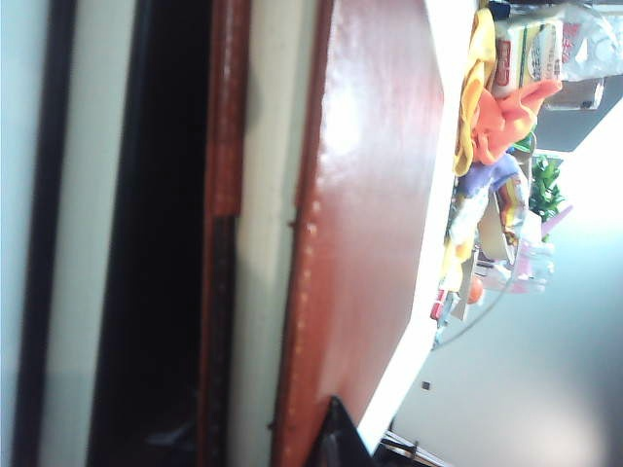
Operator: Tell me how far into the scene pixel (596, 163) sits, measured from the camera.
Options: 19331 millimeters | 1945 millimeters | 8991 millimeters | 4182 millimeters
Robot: 4182 millimeters
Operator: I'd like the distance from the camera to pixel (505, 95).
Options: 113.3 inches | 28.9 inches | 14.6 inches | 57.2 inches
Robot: 28.9 inches
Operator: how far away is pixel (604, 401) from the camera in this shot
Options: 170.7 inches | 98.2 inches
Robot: 170.7 inches
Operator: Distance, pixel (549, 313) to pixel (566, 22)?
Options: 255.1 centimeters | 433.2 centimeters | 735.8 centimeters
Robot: 433.2 centimeters
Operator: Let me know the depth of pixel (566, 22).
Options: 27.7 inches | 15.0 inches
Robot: 27.7 inches
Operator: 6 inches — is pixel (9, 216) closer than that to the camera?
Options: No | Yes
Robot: Yes
